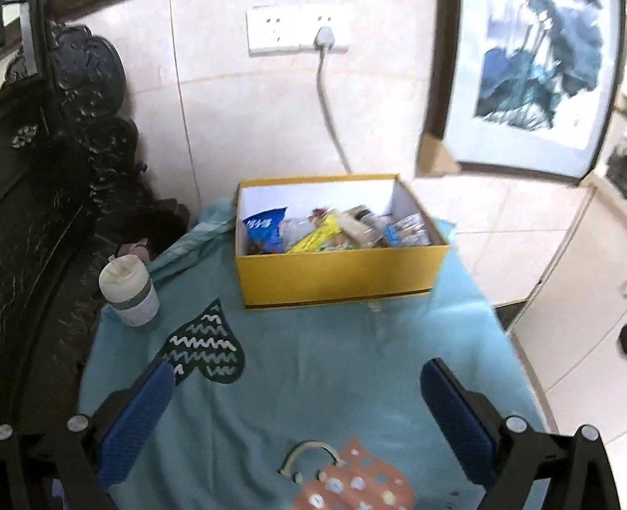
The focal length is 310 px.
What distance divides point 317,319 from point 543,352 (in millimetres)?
1202

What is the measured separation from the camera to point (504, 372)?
393 mm

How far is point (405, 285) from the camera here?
1.604 feet

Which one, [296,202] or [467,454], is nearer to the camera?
[467,454]

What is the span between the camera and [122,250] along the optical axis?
0.524 meters

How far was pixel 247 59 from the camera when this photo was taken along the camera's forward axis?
0.435 meters

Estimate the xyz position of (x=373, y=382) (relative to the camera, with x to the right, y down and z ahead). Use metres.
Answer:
(0.086, 0.176, 0.395)

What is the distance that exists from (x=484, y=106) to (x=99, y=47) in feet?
2.307

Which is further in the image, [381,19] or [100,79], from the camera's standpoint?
[381,19]

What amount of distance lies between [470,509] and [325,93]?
0.683m

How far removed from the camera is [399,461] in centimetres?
30.8

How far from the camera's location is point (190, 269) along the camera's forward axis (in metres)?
0.533

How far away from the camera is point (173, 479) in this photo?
0.882 feet

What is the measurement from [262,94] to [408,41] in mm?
290

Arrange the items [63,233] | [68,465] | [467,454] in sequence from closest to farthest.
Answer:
[68,465] → [467,454] → [63,233]

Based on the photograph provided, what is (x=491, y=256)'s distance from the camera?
89.2 centimetres

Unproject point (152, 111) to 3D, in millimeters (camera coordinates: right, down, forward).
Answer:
(-288, -268, 457)

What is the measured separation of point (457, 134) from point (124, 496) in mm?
827

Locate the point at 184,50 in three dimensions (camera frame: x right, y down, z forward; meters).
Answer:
(-0.210, -0.352, 0.398)

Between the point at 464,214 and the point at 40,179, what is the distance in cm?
92.6

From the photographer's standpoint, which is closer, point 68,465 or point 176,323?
point 68,465

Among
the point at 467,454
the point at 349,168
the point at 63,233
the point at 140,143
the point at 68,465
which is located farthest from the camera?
the point at 349,168

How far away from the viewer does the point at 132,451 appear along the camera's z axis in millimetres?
65
